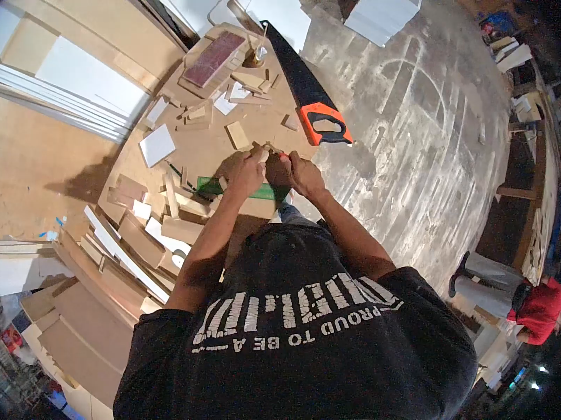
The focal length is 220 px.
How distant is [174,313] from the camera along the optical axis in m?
0.26

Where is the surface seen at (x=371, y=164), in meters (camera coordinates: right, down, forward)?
(0.686, -0.336, 1.484)

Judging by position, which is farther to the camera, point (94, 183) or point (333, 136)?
point (94, 183)

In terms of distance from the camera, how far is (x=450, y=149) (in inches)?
63.39

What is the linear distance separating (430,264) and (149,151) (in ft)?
7.63

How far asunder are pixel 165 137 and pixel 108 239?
409mm

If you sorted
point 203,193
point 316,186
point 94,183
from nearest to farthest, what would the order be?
point 316,186 → point 203,193 → point 94,183

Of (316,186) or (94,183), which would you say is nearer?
(316,186)

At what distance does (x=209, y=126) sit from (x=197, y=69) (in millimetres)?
201

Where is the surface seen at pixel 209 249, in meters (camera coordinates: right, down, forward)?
(-0.134, 0.076, 0.393)

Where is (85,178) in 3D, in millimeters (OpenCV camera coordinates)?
(-1071, -167, 820)

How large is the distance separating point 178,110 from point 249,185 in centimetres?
33.6

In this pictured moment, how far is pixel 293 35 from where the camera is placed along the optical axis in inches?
55.09

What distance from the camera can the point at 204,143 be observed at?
0.57 meters

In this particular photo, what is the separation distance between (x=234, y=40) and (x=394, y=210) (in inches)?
62.19

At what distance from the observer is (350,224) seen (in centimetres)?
44.8

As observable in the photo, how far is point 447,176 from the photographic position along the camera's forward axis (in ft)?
5.18

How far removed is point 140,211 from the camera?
0.57 m

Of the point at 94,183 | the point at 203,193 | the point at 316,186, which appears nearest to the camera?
the point at 316,186

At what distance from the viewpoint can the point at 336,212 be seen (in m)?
0.47

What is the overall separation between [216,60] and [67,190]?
1.07 meters

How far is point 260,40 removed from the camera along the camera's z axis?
0.54 meters

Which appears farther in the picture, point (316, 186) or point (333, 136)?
point (333, 136)
